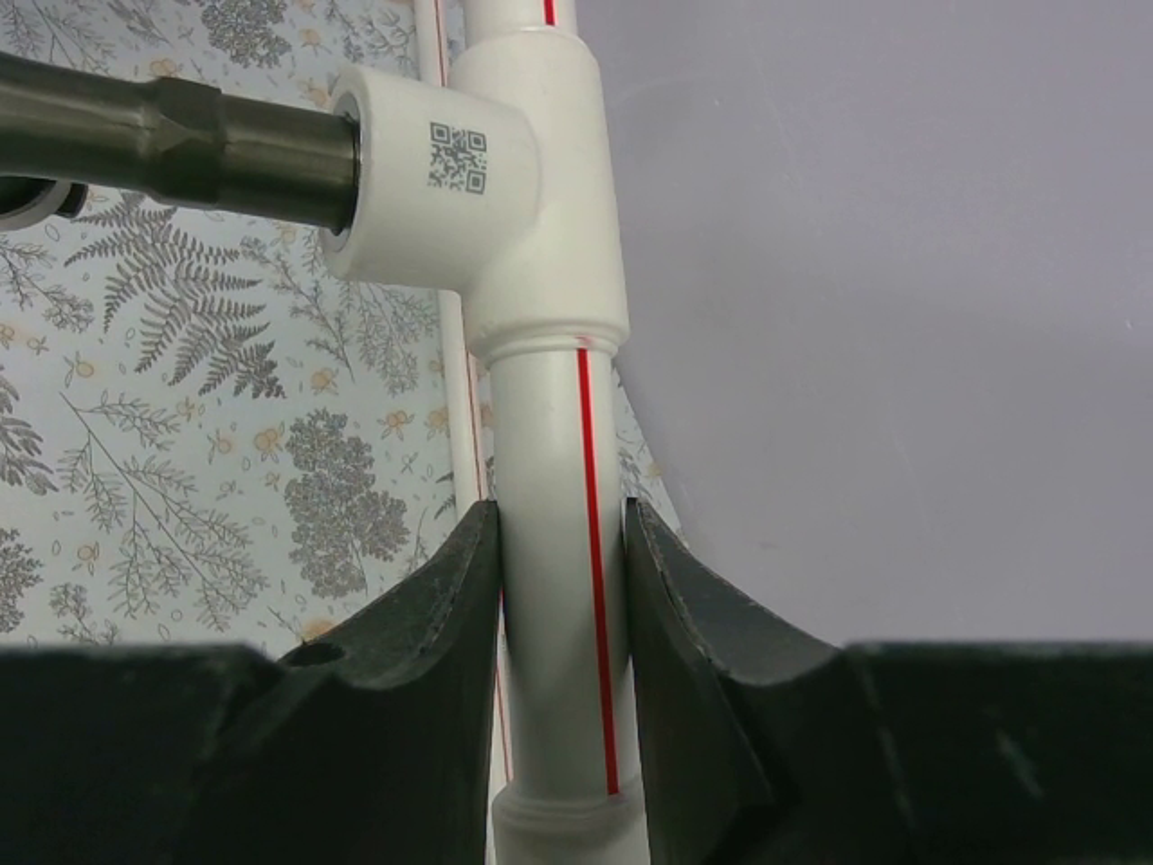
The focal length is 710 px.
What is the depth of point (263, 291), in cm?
48.4
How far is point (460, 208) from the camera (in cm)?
12.2
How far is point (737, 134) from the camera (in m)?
0.518
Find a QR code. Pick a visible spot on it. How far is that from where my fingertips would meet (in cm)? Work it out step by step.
Where the fingertips would meet: pixel (563, 518), depth ≈ 14.9 cm
QR code: pixel (458, 166), depth ≈ 12.1 cm
Forward = object depth - fingertip depth = 12.1 - 14.9 = -2.8 cm
Right of the fingertips ≈ -1.8 cm
Down from the fingertips ≈ -6.4 cm
Straight-line distance = √(forward² + right² + down²) = √((-2.8)² + (-1.8)² + (-6.4)²) = 7.2 cm
